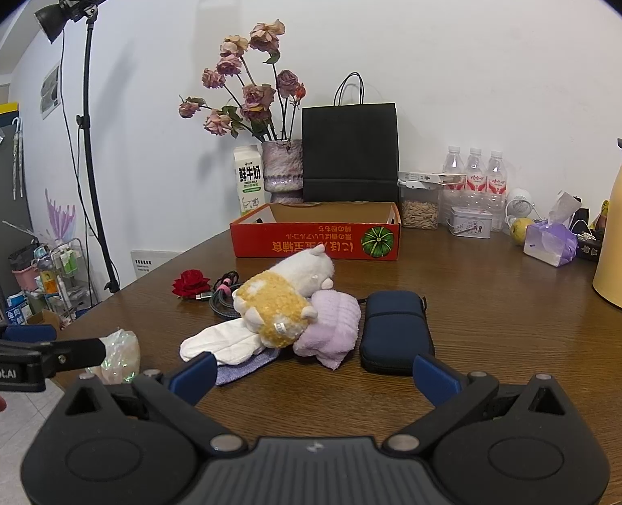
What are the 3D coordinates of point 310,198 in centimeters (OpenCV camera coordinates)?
(-0.1, -14.7, 81.6)

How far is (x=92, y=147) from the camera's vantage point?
1.211 meters

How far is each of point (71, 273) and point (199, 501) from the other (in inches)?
74.05

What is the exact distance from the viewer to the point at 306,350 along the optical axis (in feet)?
0.879

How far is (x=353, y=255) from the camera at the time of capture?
552 millimetres

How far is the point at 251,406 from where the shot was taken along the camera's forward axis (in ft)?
0.778

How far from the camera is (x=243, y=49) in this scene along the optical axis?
2.136ft

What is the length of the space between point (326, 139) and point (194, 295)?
52.8 centimetres

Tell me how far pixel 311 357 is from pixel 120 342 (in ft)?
0.648

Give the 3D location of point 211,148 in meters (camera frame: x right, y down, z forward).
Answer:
(-0.356, -0.379, 0.995)

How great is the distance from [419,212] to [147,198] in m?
1.096

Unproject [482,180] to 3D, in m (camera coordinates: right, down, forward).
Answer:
(0.454, -0.203, 0.696)

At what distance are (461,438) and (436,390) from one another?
0.052 metres

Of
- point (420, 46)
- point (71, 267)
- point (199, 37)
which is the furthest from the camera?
point (71, 267)

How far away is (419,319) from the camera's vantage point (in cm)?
30.2

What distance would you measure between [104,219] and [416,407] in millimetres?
1663

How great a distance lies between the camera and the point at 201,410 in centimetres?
23.0

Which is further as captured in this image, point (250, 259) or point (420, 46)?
point (420, 46)

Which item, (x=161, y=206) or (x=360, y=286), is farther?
(x=161, y=206)

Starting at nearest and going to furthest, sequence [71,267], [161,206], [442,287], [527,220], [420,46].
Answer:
[442,287]
[527,220]
[420,46]
[161,206]
[71,267]

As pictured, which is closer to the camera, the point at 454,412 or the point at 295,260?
the point at 454,412

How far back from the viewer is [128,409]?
0.070 metres

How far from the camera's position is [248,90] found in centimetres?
65.9
